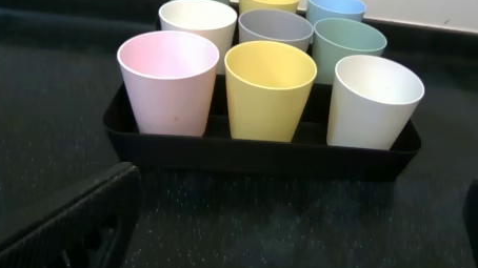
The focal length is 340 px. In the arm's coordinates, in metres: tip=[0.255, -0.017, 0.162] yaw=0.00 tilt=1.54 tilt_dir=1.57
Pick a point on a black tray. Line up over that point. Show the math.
Black tray: pixel (261, 155)
Going straight down, the gripper lands: below the picture
Error right in the picture ≈ -0.013 m
Error up in the picture ≈ 0.140 m
Picture right, in the arm's axes = (cos(yaw), sin(yaw)) = (cos(0.00), sin(0.00)) = (1.000, 0.000)
Picture up, in the arm's axes = (-sin(yaw), cos(yaw)) = (0.000, 1.000)
Move = error right * picture right + error up * picture up = -0.013 * (1.000, 0.000) + 0.140 * (0.000, 1.000) = (-0.013, 0.140) m
Target = tip + move = (0.255, -0.017) + (-0.013, 0.140) = (0.242, 0.123) m
Distance to move = sqrt((-0.013)^2 + 0.140^2) = 0.141 m
Already lined up (within 0.02 m)? 0.141 >= 0.02, so no
